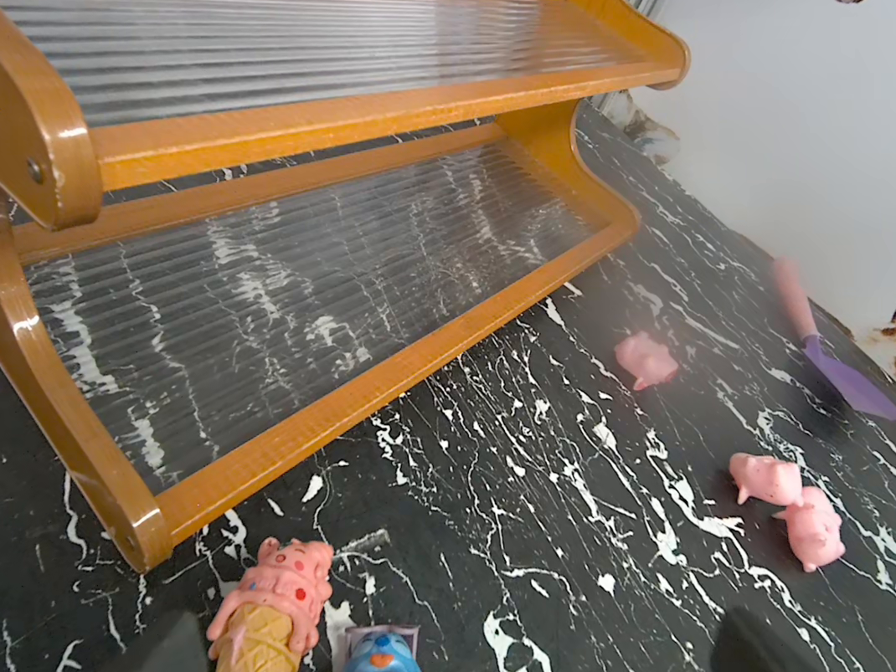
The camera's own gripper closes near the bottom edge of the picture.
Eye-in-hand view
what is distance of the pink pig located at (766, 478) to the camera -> Maybe 0.382m.
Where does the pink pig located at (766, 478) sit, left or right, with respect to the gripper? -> I'm going with right.
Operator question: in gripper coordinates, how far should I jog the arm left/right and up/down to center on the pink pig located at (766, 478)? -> The gripper should go 0.208m to the right and 0.173m down.
